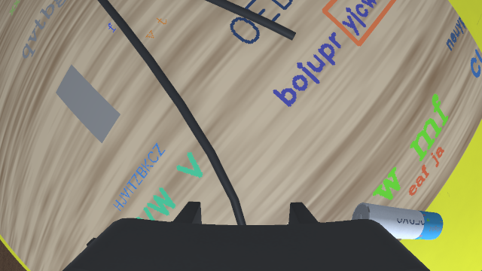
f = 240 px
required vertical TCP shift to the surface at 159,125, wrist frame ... Up by 0.04 meters.
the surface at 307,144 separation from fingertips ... 0.05 meters.
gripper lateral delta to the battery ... Right by 0.09 meters.
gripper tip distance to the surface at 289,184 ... 0.03 meters.
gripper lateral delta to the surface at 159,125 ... Left by 0.04 meters.
